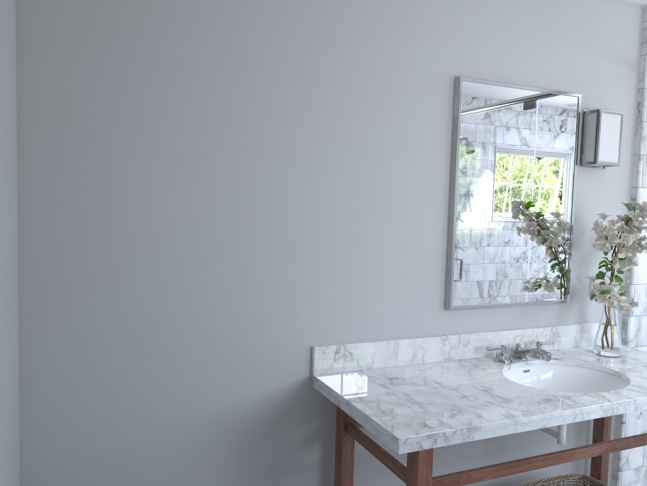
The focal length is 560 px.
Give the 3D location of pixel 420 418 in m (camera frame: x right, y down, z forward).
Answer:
(0.30, 0.55, 1.74)

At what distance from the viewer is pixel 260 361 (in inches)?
82.0

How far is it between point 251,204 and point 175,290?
40 centimetres

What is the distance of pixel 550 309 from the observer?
2658mm

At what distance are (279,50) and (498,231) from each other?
3.96ft

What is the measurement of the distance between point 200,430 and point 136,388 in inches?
11.1

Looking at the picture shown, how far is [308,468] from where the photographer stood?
2197 millimetres

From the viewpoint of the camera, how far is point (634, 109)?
2787 millimetres

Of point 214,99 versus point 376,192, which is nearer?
point 214,99

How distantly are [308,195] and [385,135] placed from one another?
1.34 feet

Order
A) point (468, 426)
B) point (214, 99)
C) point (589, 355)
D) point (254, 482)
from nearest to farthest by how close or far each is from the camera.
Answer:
point (468, 426), point (214, 99), point (254, 482), point (589, 355)

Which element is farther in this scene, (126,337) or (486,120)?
(486,120)

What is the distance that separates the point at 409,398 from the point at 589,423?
1437 millimetres

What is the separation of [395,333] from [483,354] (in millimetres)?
459

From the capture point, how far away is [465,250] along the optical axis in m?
2.40

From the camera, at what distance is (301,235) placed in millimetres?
2109

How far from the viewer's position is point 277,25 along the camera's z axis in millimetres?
2012

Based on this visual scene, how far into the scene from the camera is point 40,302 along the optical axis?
1766 mm

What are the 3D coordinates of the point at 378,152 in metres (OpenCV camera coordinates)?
(0.22, -0.36, 2.22)

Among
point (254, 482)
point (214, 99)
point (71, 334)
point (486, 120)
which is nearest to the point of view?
point (71, 334)

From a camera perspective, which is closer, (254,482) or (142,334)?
(142,334)

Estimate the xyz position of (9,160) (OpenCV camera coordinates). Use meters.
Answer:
(-0.84, -0.22, 1.50)

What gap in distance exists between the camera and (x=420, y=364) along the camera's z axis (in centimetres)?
234
